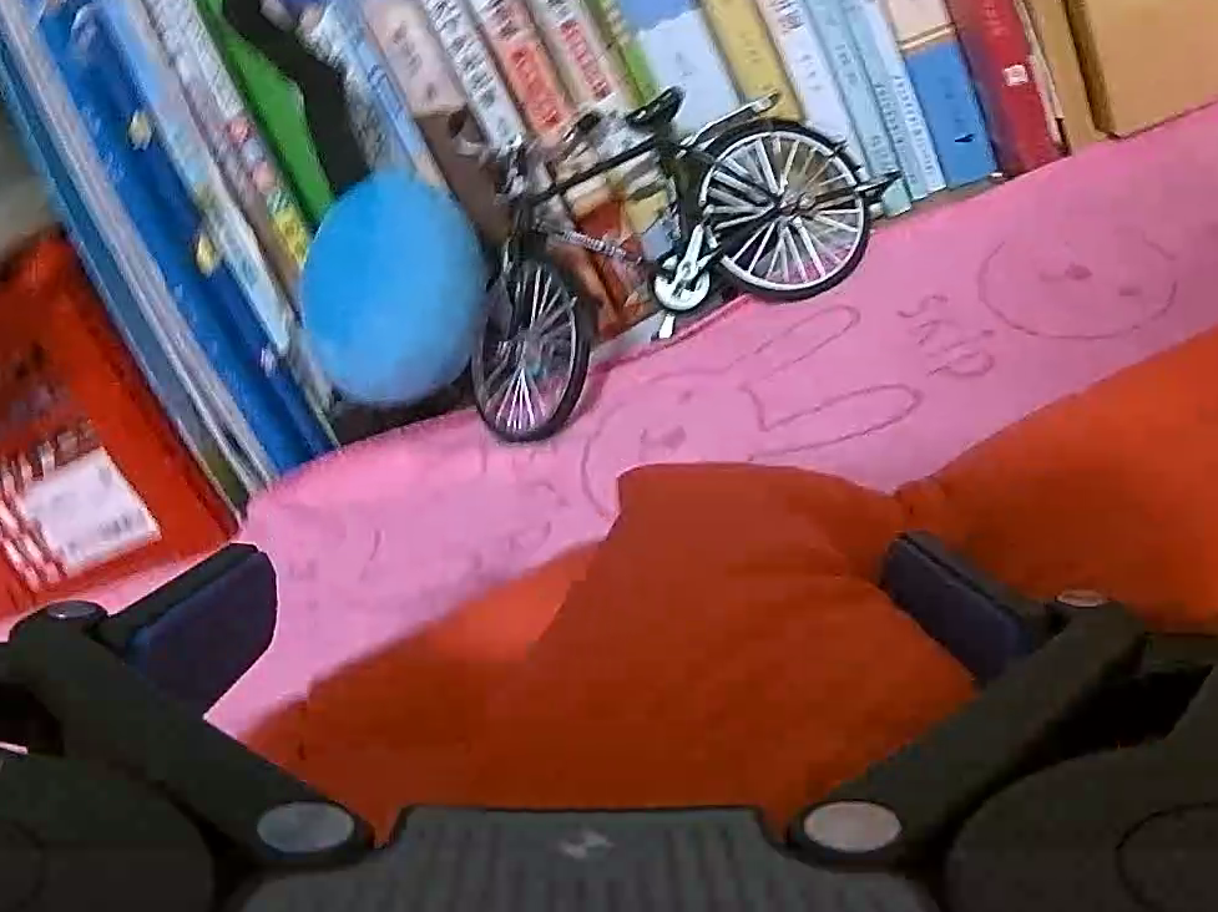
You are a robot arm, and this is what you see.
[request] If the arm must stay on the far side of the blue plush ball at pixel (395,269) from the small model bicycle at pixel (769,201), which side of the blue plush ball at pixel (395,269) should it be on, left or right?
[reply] left
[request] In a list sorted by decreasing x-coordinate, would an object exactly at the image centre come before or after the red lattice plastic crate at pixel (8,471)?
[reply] before
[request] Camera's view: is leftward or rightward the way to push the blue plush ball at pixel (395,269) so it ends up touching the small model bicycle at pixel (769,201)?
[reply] rightward
